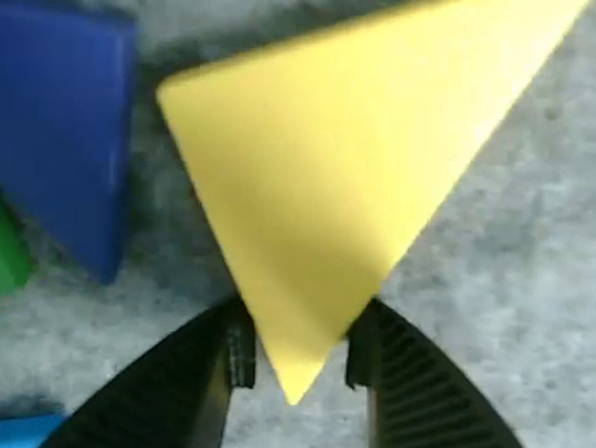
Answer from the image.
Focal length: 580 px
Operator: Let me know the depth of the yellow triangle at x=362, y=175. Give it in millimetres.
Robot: 97 mm
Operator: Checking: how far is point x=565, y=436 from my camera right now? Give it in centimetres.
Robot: 13.8 cm
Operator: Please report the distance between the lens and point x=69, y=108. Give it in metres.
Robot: 0.094 m
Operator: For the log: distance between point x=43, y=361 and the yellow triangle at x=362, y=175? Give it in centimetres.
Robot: 8.5 cm
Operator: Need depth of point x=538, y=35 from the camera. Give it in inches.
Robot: 3.3 in
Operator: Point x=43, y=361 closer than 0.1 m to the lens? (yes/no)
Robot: no
